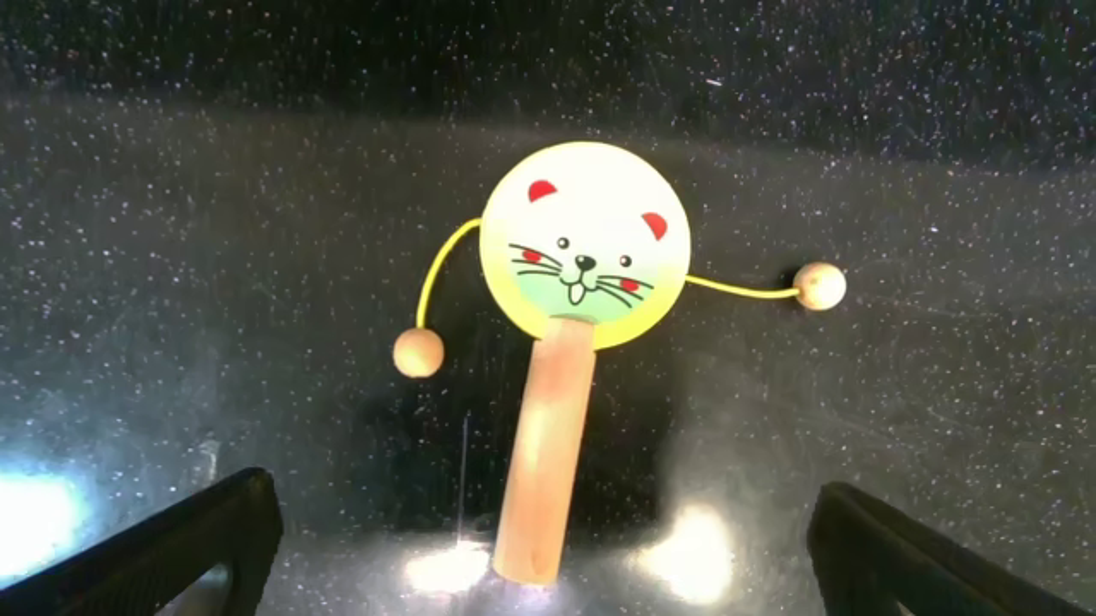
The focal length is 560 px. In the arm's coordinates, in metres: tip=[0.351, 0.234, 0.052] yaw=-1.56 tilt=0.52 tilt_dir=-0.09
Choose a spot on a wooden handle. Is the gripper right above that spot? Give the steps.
Wooden handle: at (560, 367)
Where the gripper would land: (540, 454)
Error right in the image ~ 0.004 m
Error up in the image ~ 0.019 m
Image right, in the arm's axes = (cos(yaw), sin(yaw)) = (cos(-1.56), sin(-1.56)) = (0.011, -1.000)
Image up, in the arm's axes = (-sin(yaw), cos(yaw)) = (1.000, 0.011)
Move = error right * image right + error up * image up = 0.004 * (0.011, -1.000) + 0.019 * (1.000, 0.011) = (0.019, -0.004) m
Goal = tip + move = (0.351, 0.234) + (0.019, -0.004) = (0.370, 0.230) m
Length of the move = sqrt(0.019**2 + (-0.004)**2) = 0.019 m
Lined up (within 0.02 m)? 0.019 < 0.02, so yes
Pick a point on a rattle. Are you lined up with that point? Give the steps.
Rattle: at (584, 223)
Where the gripper would land: (540, 454)
Error right in the image ~ 0.009 m
Error up in the image ~ 0.052 m
Image right, in the arm's axes = (cos(yaw), sin(yaw)) = (cos(-1.56), sin(-1.56)) = (0.011, -1.000)
Image up, in the arm's axes = (-sin(yaw), cos(yaw)) = (1.000, 0.011)
Move = error right * image right + error up * image up = 0.009 * (0.011, -1.000) + 0.052 * (1.000, 0.011) = (0.052, -0.008) m
Goal = tip + move = (0.351, 0.234) + (0.052, -0.008) = (0.403, 0.226) m
Length of the move = sqrt(0.052**2 + (-0.008)**2) = 0.053 m
Lined up (within 0.02 m)? 0.053 >= 0.02, so no
